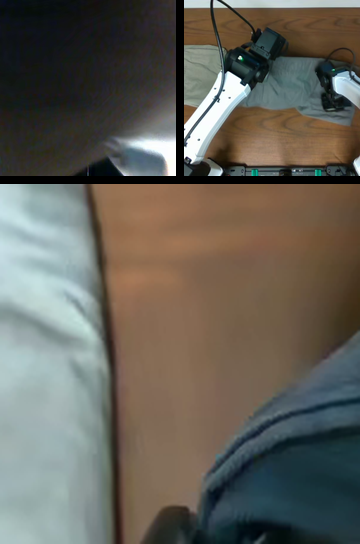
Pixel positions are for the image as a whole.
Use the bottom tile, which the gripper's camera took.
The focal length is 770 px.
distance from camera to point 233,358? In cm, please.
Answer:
35.5 cm
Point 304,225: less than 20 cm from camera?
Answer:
No
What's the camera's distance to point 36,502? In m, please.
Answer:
0.367 m
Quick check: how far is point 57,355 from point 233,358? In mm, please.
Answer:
82 mm
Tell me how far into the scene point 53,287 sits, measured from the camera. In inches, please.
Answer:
14.4 in
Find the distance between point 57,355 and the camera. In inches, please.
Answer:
14.4 in
